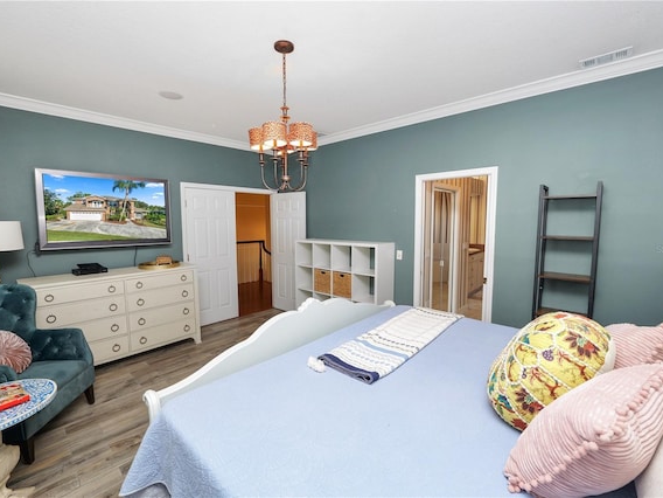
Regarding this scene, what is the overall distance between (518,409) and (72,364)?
2845 millimetres

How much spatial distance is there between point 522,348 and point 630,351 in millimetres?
412

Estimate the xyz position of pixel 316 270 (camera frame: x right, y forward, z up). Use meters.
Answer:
(-0.21, 4.24, -0.30)

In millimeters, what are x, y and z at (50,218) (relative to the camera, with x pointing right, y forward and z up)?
(-2802, 2985, 309)

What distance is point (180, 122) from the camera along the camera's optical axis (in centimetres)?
353

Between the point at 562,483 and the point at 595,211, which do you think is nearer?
the point at 562,483

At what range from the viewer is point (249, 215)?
7313 millimetres

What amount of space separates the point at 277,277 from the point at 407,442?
4.14 m

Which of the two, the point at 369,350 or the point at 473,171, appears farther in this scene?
the point at 473,171

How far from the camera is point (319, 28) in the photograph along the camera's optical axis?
187cm

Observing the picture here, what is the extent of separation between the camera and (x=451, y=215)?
4.44 metres

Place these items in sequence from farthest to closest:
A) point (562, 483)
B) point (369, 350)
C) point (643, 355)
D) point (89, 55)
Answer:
point (89, 55), point (369, 350), point (643, 355), point (562, 483)

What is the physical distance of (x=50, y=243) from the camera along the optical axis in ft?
9.79

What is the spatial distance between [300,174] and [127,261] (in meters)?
2.62

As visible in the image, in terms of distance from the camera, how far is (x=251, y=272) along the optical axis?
7.19 m

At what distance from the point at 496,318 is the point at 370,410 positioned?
2350 millimetres

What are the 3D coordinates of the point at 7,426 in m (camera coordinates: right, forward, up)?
(-1.44, 1.33, -0.79)

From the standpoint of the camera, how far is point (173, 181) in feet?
12.6

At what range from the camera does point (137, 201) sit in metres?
3.52

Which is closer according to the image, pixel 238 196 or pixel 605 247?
pixel 605 247

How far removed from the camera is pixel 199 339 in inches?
146

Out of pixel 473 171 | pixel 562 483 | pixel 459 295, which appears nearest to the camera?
pixel 562 483

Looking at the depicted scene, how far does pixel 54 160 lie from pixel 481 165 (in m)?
4.28
